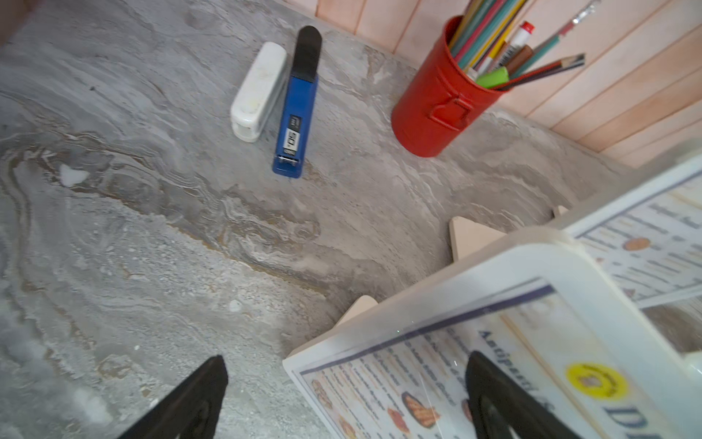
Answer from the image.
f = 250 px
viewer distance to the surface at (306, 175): 28.2cm
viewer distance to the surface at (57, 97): 23.0cm
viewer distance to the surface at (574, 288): 6.6cm
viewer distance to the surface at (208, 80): 27.9cm
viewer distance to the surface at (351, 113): 32.6cm
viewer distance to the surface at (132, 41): 26.7cm
